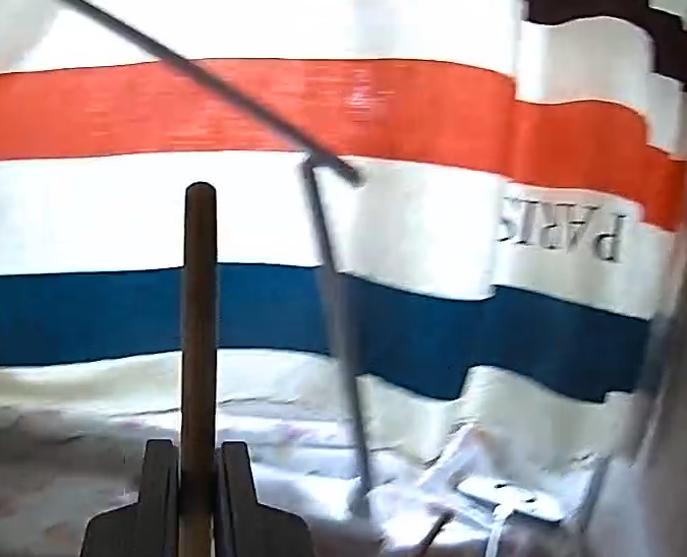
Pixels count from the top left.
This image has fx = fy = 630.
Can you tell how far the brown chopstick @ 196,329 is from the camera? A rough figure will do. -> That's 4 inches.
Estimate depth: the point at 218,100. A rough figure will do. -> Depth: 16 inches.
Give me the depth of the point at 75,319. A rough figure will do. -> 15 inches.
Which has more distance from the camera: the point at 460,89 or the point at 666,32? -> The point at 666,32, it's more distant.
distance from camera to the point at 20,419? A rough figure will do. -> It's roughly 15 inches from the lens.
